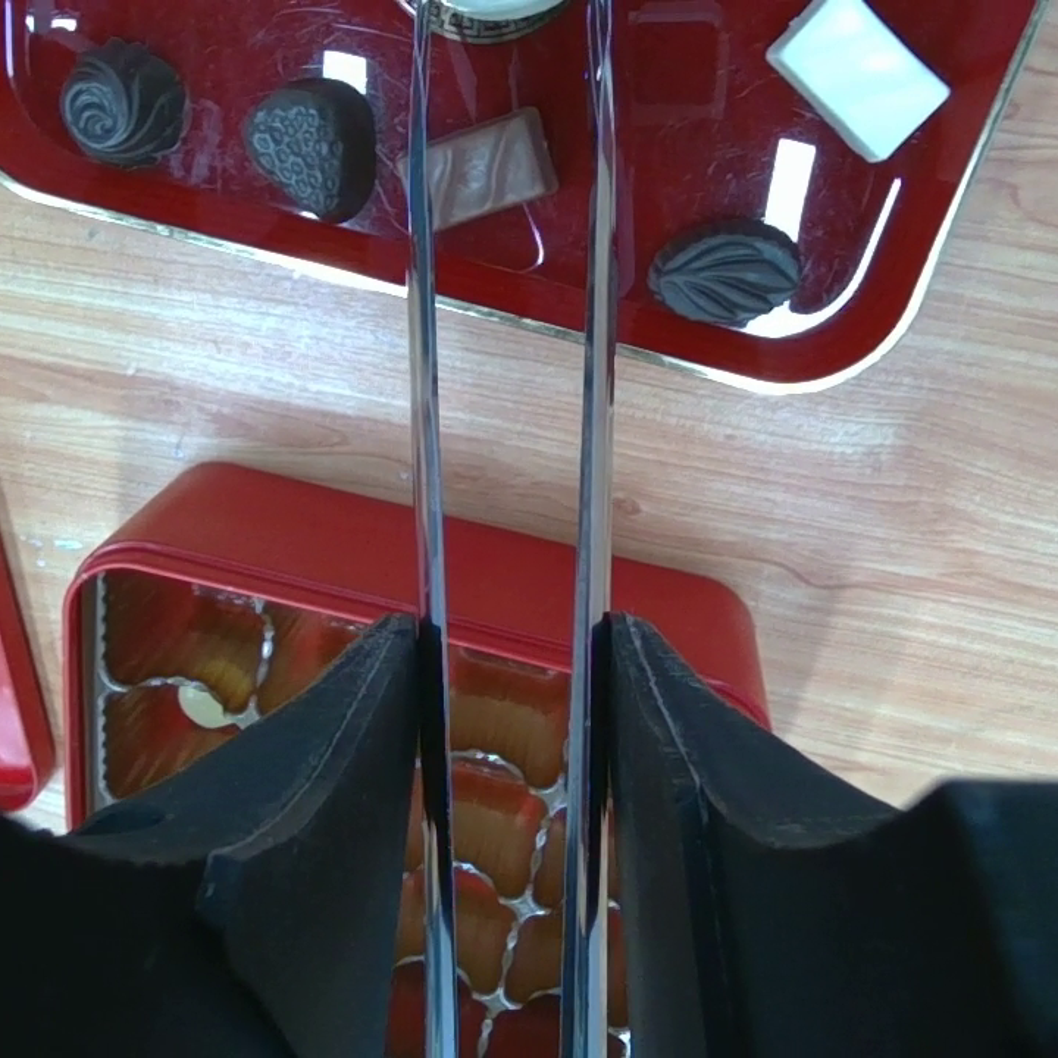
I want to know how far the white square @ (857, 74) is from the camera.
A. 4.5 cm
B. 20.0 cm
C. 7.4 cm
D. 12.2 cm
B
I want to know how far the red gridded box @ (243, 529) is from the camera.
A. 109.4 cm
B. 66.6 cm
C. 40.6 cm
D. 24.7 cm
D
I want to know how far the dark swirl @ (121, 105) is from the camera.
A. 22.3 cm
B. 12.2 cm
A
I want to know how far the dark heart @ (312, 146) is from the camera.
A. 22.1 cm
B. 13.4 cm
A
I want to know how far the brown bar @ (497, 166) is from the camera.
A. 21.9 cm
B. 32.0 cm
A
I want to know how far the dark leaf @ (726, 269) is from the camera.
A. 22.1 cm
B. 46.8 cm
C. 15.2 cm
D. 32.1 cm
A
